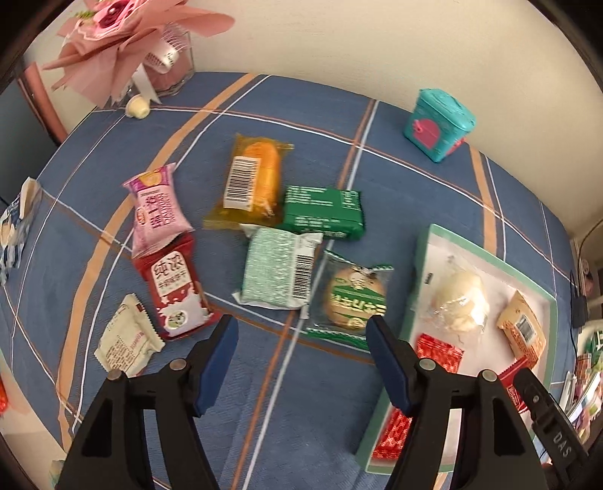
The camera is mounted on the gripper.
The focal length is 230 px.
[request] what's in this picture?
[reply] A view from above of a table with wrapped snacks scattered on a blue cloth, a tray holding more packets on the right, and dark gripper fingers at the bottom.
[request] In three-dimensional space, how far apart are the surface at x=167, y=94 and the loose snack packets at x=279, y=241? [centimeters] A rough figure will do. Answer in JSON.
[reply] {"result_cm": 39}
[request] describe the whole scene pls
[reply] Several individually wrapped snacks in pink, red, green, yellow and pale wrappers are spread over a striped blue tablecloth. A white tray with a green rim on the right holds a few more packets, and a teal box stands near the back edge. Pink wrapped flowers are at the top left, and black gripper fingers reach in from the bottom.
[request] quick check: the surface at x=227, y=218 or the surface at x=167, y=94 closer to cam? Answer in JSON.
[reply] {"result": "surface at x=227, y=218"}
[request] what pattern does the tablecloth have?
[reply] It has crossing white and orange-brown stripes on blue.
